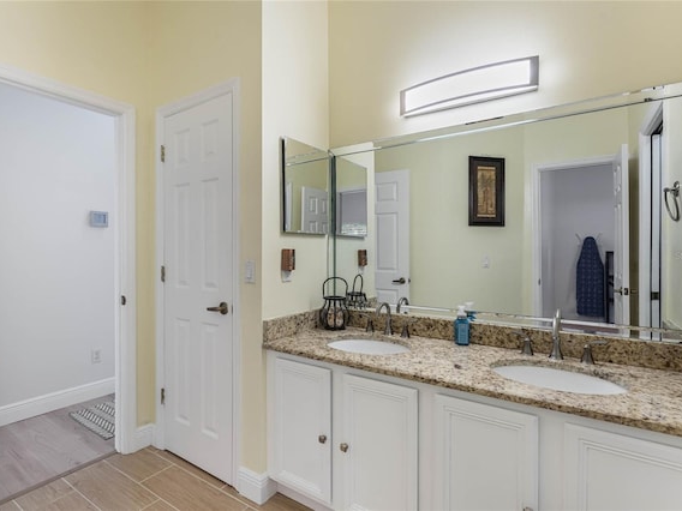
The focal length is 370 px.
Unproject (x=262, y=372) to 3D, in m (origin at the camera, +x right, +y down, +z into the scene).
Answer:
(-0.39, 0.58, 1.86)

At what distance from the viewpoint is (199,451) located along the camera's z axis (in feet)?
7.02

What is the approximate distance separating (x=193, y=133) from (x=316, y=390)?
1.59 m

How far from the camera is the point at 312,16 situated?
2.20 metres

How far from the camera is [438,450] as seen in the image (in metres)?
1.37

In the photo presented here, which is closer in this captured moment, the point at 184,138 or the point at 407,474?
the point at 407,474

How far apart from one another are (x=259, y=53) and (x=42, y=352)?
2750 millimetres

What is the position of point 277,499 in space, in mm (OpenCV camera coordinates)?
(-319, 1229, 1879)

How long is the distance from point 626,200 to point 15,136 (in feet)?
12.3

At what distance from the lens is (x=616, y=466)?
1.09 metres

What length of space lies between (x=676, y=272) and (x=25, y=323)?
3868 mm

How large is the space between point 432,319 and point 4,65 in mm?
2441

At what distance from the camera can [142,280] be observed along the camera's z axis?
2.35 m

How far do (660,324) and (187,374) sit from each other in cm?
231

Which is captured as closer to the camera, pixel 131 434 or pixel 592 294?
pixel 592 294

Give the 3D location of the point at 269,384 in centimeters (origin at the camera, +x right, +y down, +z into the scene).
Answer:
(-36, 64, 186)

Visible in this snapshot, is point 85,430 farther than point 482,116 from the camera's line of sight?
Yes

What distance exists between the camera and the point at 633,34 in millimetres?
1525

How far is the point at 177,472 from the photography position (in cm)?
211

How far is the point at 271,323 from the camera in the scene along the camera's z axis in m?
1.88

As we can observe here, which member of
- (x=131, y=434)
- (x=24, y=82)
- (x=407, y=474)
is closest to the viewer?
(x=407, y=474)

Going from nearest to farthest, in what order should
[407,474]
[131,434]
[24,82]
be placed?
1. [407,474]
2. [24,82]
3. [131,434]

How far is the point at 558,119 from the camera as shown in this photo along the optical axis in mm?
1657
